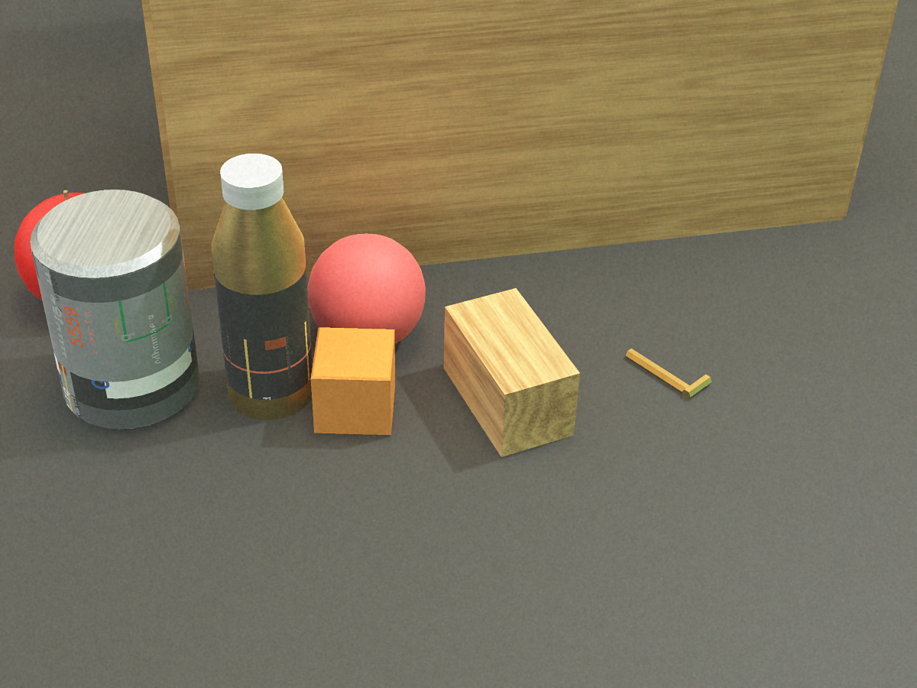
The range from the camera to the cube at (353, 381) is 733 millimeters.
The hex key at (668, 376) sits 792 millimeters from the camera.
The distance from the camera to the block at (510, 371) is 732 millimeters.
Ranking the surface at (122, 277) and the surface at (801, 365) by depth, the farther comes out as the surface at (801, 365).
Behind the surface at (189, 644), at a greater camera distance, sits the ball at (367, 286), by 114 millimeters.
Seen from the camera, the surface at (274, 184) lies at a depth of 684 millimeters.
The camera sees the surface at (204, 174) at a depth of 800 millimeters.
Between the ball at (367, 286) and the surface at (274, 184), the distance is 101 millimeters.
